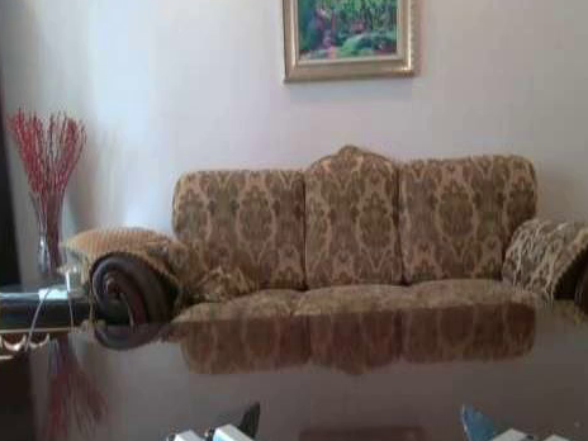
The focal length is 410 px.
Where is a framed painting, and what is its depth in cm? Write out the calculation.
Location: (349, 22)
Opposite edges: (284, 24), (414, 22)
Size in pixels = √((414 - 284)² + (24 - 22)²) = 130 px
Physical size ≈ 78.9 cm
Distance from the camera = focal length × physical size / size in pixels = 410 × 78.9 / 130 = 248.8 cm
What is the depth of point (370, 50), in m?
2.540
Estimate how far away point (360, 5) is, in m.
2.516
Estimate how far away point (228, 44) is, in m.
2.562
